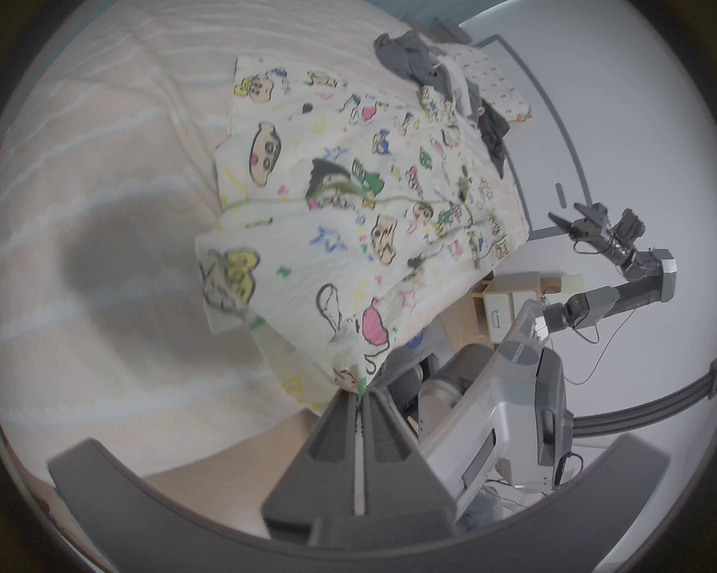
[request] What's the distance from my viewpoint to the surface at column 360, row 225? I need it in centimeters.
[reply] ~17.0 centimeters
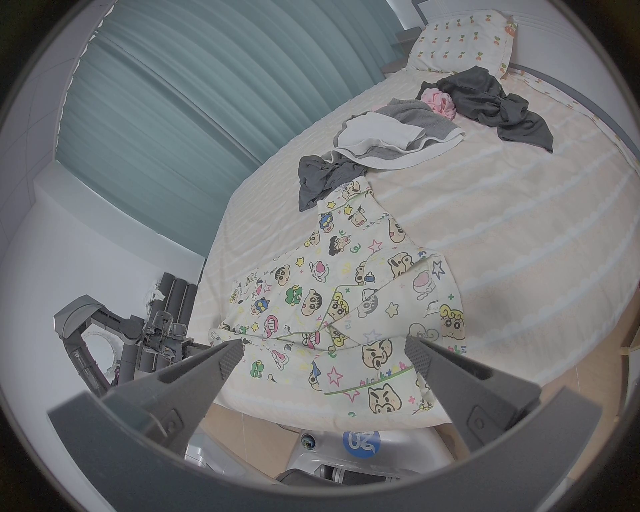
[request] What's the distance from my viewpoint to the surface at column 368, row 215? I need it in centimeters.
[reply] ~33.2 centimeters
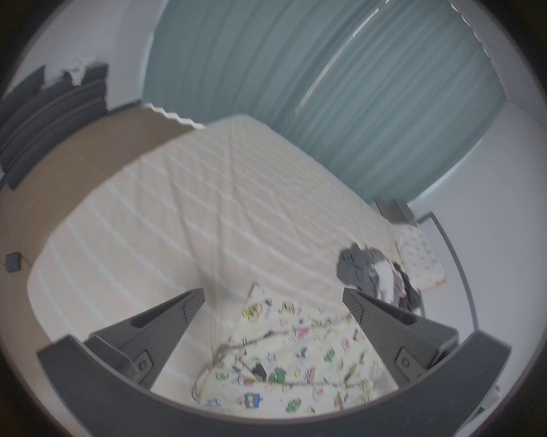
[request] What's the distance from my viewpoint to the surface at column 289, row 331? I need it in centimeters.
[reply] ~31.1 centimeters
